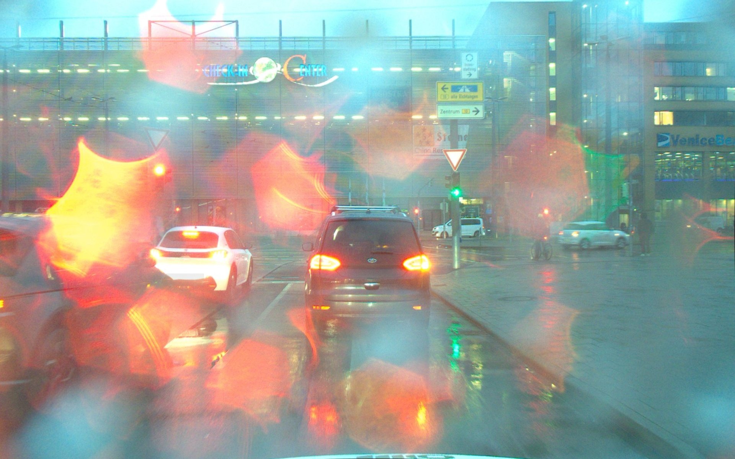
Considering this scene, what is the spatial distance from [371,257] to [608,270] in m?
11.5

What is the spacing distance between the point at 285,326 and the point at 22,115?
7987 centimetres

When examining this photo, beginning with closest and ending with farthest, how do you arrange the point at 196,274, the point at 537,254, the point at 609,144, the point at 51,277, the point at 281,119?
the point at 51,277 < the point at 196,274 < the point at 537,254 < the point at 609,144 < the point at 281,119

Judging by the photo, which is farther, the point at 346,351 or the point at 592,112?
the point at 592,112

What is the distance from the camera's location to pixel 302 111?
75705 millimetres

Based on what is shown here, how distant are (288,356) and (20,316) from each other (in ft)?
13.2

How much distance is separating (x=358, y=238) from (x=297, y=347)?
5.17 ft

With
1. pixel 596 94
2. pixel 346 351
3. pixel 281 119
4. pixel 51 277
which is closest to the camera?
pixel 51 277

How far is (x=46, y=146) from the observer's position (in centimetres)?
7521

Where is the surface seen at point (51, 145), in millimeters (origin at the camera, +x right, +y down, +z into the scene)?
(-39640, -9480, 76082)

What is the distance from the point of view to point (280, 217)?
7614cm

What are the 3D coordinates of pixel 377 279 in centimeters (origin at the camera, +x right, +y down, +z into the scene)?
(6, 67, 821)

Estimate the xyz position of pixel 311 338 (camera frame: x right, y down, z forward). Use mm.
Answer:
(-822, 1408, 8112)

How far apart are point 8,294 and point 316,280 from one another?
172 inches

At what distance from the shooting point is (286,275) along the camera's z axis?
26.7 feet

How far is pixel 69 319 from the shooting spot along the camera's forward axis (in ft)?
15.5

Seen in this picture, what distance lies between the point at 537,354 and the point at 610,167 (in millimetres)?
34319

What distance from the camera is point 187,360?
11909 mm

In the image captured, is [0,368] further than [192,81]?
No

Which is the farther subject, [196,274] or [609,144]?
[609,144]

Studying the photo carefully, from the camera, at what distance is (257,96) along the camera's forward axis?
75.5 metres

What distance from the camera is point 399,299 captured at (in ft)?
27.1

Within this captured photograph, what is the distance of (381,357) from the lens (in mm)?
8139
